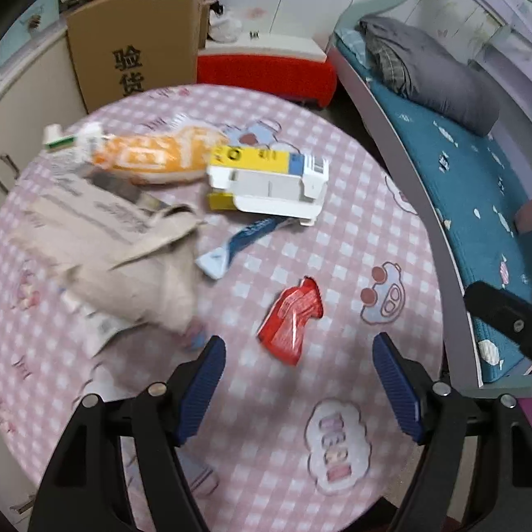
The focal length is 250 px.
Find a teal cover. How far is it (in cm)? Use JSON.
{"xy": [472, 184], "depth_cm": 84.9}
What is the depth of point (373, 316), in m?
0.217
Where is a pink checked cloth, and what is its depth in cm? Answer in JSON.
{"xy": [337, 213], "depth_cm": 24.0}
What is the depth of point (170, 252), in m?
0.173
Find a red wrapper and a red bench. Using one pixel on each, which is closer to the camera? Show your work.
Red wrapper: pixel (292, 317), depth ≈ 18.1 cm
Red bench: pixel (267, 78), depth ≈ 101.3 cm
Compare the depths: 18.1 < 101.3
Closer to the camera: red wrapper
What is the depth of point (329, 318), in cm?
20.7
